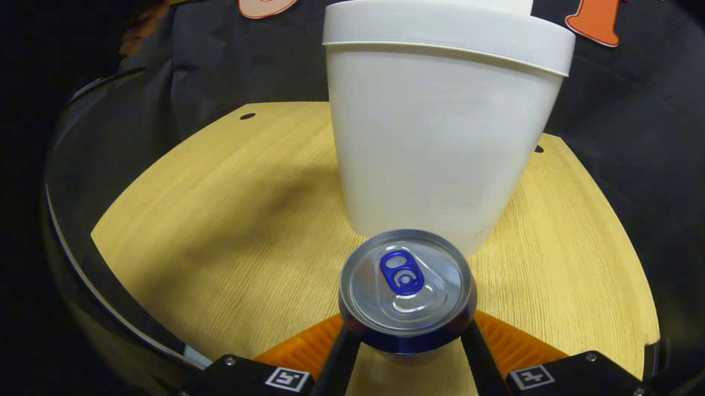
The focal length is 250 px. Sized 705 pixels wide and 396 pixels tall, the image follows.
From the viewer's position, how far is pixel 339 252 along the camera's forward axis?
0.906 feet

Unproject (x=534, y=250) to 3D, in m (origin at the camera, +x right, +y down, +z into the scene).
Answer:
(0.230, 0.077, 0.246)

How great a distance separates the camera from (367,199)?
0.242 meters

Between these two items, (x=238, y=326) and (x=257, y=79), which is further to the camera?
(x=257, y=79)

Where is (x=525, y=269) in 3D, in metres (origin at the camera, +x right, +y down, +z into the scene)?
(0.202, 0.097, 0.228)

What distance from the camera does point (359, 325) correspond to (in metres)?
0.095

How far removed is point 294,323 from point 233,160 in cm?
38.9

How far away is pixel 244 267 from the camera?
0.876 feet

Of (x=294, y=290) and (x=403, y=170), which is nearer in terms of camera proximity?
(x=403, y=170)

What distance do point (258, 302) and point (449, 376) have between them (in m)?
0.205

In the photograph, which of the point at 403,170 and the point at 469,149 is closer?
the point at 469,149

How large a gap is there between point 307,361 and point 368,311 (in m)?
0.041

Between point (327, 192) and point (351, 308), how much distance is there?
278mm

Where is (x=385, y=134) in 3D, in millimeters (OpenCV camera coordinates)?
(24, -55, 181)

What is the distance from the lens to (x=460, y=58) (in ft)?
0.393

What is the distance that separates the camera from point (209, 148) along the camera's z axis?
21.08 inches

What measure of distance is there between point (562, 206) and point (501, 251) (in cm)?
18.5

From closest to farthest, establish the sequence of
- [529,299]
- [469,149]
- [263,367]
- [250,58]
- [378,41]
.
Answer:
[263,367] → [378,41] → [469,149] → [529,299] → [250,58]

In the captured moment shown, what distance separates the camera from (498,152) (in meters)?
0.157

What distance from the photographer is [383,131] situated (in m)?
0.180

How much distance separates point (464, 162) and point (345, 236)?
17.6 centimetres

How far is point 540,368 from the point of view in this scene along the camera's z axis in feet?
0.158

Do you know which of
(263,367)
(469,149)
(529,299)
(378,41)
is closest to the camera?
(263,367)
